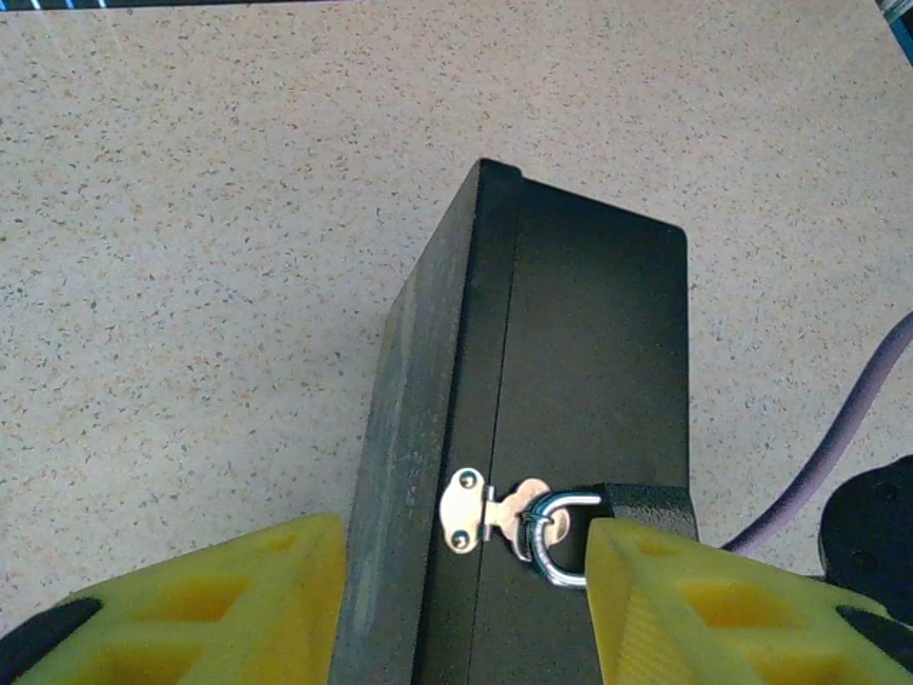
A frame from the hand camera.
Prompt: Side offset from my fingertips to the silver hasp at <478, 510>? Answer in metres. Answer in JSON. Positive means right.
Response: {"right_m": 0.004}

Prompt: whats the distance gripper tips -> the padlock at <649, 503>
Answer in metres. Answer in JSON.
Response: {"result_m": 0.088}

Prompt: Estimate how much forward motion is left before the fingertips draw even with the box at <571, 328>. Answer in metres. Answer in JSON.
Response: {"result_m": 0.098}

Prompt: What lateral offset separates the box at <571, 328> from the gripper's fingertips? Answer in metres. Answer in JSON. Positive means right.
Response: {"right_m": 0.035}

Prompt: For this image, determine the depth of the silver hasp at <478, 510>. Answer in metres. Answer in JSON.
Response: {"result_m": 0.156}

